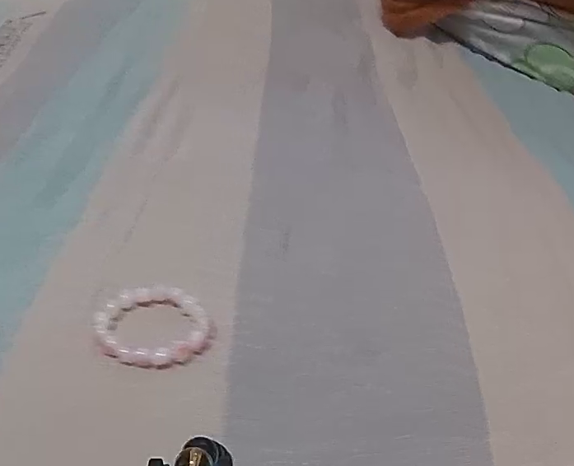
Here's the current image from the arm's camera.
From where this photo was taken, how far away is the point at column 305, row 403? About 0.269m from the camera.
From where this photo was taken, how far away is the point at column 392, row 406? About 0.268m from the camera.
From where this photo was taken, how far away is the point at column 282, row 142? About 0.498m from the camera.
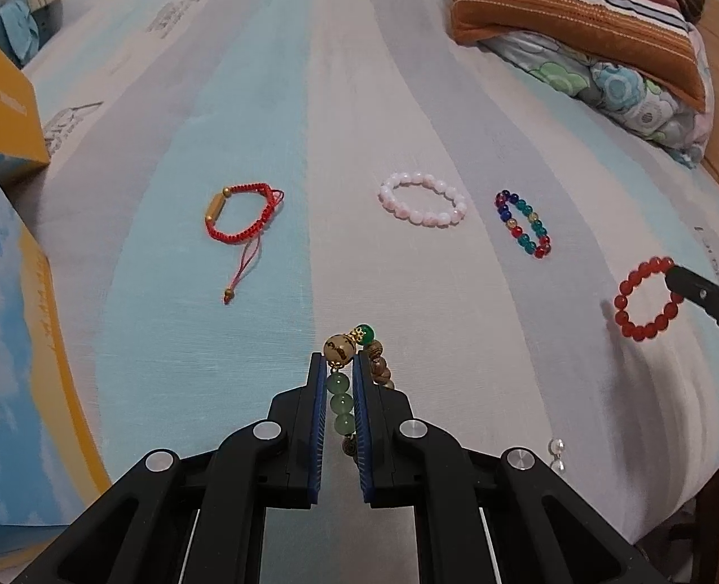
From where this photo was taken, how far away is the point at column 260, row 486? About 0.062m from the camera.
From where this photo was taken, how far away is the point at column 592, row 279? About 0.280m from the camera.
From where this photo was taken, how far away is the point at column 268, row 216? About 0.244m from the camera.
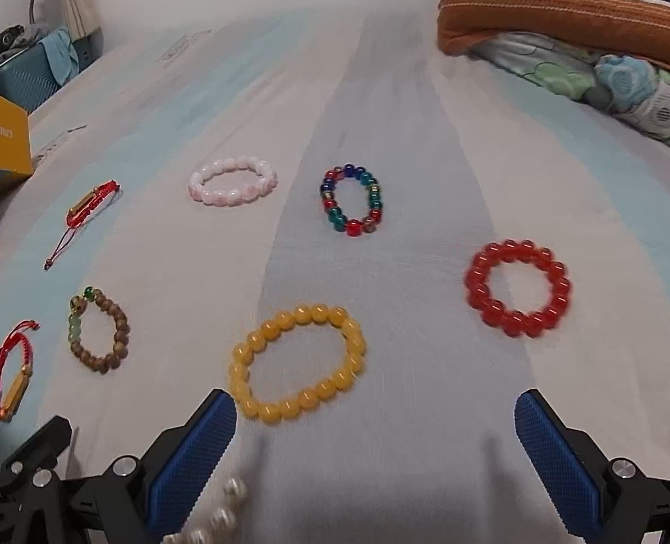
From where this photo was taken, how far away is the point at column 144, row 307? About 0.193m from the camera.
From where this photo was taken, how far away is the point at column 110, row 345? About 0.175m from the camera.
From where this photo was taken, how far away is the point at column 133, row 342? About 0.177m from the camera.
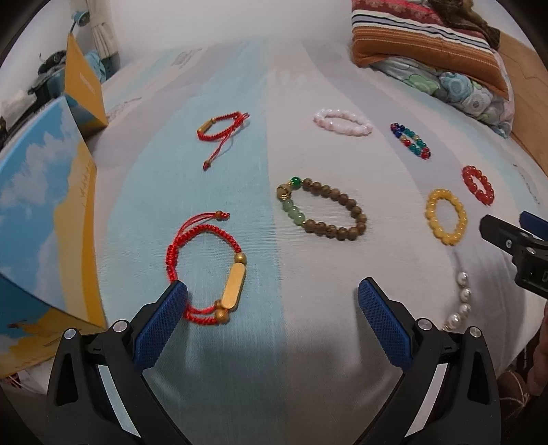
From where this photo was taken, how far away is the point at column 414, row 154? About 0.213m from the camera.
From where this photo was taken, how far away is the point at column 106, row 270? About 0.126m from the camera.
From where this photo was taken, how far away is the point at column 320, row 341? About 0.104m from the camera.
